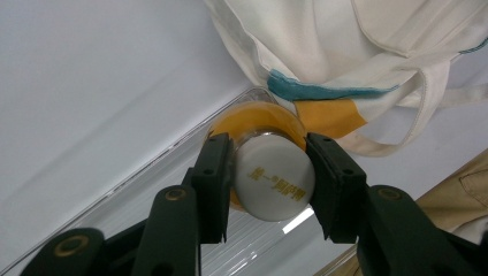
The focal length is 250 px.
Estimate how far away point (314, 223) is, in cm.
27.8
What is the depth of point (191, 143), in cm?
25.3
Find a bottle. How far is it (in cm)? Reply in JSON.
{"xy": [272, 189], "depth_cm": 9.0}
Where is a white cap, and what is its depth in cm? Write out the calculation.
Location: (275, 174)
Edges: (275, 135), (275, 220)
Size in pixels = 220 − 135 = 85 px
Actual size ≈ 3.1 cm
Distance from the camera = focal length × actual size / size in pixels = 250 × 3.1 / 85 = 9.1 cm
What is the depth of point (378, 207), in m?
0.064
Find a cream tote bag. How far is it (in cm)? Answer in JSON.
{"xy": [350, 59], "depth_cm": 25.7}
